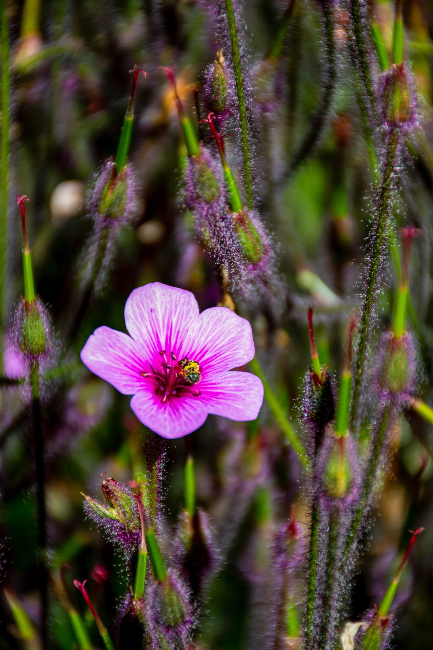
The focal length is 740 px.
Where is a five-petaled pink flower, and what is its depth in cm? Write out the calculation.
Location: (177, 361)
Endpoints: (98, 327), (261, 396)
Apparent span = sqrt((261 - 98)^2 + (396 - 327)^2) = 177 px
Physical span: about 3.3 cm
Depth = focal length * physical span / apparent span = 740 * 3.3 / 177 = 13.8 cm
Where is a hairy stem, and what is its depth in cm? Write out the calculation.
Location: (374, 274)
Endpoints: (353, 429), (395, 130)
Apparent span = sqrt((395 - 353)^2 + (429 - 130)^2) = 302 px
Physical span: about 5.3 cm
Depth = focal length * physical span / apparent span = 740 * 5.3 / 302 = 13.0 cm
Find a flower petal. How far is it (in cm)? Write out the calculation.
Location: (169, 414)
Endpoints: (130, 407), (204, 420)
Apparent span = sqrt((204 - 130)^2 + (420 - 407)^2) = 75 px
Physical span: about 1.2 cm
Depth = focal length * physical span / apparent span = 740 * 1.2 / 75 = 11.8 cm
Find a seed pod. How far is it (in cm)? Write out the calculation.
Location: (318, 404)
Endpoints: (316, 452), (323, 367)
Apparent span = sqrt((323 - 316)^2 + (452 - 367)^2) = 85 px
Physical span: about 1.5 cm
Depth = focal length * physical span / apparent span = 740 * 1.5 / 85 = 13.1 cm
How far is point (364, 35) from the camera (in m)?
0.152
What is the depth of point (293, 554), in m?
0.144
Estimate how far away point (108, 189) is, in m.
0.146
